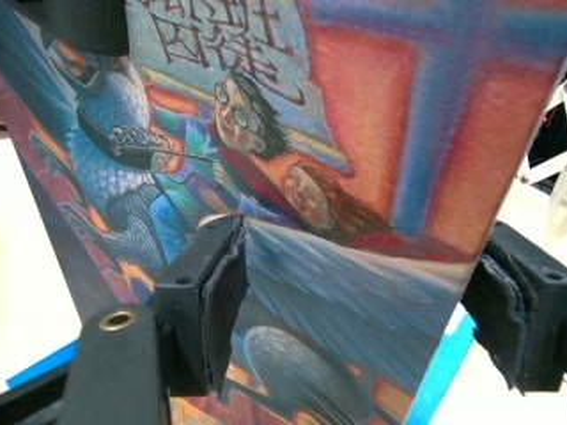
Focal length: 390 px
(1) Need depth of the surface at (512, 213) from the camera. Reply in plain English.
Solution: The distance from the camera to the surface at (512, 213) is 16 inches.
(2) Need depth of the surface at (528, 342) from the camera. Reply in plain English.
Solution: The distance from the camera to the surface at (528, 342) is 3 inches.
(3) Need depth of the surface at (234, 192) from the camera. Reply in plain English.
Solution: The distance from the camera to the surface at (234, 192) is 4 inches.
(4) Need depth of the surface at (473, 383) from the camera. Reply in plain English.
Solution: The distance from the camera to the surface at (473, 383) is 9 inches.
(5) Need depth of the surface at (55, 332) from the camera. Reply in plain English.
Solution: The distance from the camera to the surface at (55, 332) is 10 inches.
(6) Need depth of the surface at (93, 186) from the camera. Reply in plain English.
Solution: The distance from the camera to the surface at (93, 186) is 6 inches.
